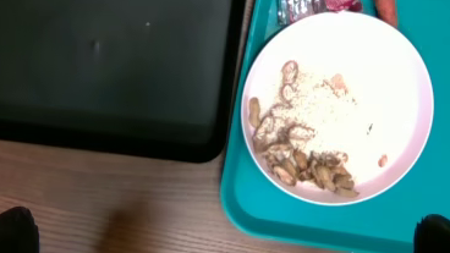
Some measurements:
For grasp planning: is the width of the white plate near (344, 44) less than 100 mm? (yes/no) no
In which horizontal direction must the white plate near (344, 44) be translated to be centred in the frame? left
